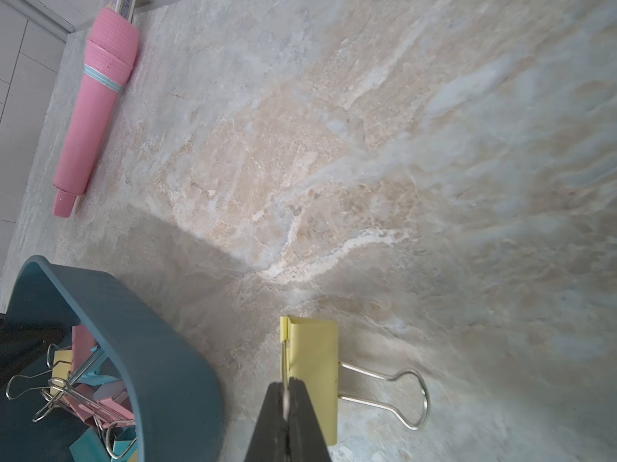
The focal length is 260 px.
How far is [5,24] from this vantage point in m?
0.458

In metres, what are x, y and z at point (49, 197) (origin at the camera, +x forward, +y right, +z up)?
(0.394, -0.431, 0.052)

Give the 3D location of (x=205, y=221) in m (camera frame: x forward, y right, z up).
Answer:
(0.208, -0.086, 0.006)

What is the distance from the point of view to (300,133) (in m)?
0.180

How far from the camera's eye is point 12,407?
0.708 ft

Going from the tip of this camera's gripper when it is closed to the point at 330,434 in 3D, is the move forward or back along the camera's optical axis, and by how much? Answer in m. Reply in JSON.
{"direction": "forward", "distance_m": 0.021}

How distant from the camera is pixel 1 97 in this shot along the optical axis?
0.470m

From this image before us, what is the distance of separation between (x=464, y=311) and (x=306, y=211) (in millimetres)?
96

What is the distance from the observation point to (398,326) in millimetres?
132

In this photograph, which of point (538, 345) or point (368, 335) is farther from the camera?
point (368, 335)

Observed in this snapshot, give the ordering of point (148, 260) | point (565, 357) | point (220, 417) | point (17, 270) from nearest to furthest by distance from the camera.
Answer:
point (565, 357), point (220, 417), point (148, 260), point (17, 270)

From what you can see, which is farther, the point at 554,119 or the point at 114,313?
the point at 114,313

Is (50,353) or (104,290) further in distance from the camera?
(50,353)

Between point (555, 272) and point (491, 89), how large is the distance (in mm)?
81

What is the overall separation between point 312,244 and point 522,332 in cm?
10.2

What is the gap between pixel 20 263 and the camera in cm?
41.3

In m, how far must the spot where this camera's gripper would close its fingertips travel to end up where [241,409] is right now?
0.096

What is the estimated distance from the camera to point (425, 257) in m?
0.132

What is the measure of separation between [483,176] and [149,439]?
0.191m

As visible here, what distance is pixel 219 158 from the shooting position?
0.699 ft

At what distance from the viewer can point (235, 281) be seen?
7.20 inches

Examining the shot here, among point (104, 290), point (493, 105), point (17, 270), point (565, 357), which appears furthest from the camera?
point (17, 270)

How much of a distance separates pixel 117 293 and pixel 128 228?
79 mm

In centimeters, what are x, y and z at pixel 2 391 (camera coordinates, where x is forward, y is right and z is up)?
(21.3, -29.3, -14.3)

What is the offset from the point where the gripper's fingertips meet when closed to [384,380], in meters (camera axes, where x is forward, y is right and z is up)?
(0.037, 0.045, -0.014)

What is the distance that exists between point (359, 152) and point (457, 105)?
0.050 metres

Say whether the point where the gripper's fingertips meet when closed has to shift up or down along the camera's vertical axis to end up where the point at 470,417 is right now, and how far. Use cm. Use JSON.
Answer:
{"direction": "down", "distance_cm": 1.8}
